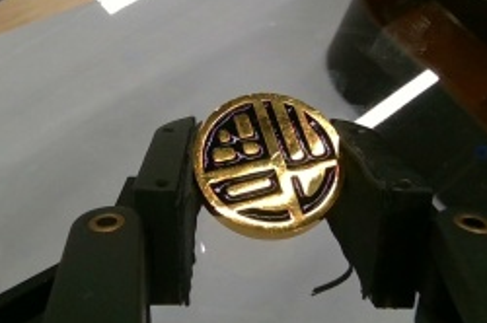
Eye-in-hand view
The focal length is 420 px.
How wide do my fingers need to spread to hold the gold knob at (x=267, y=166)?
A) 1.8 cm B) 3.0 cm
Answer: B) 3.0 cm
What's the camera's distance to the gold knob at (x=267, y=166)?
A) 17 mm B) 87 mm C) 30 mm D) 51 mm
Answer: B) 87 mm
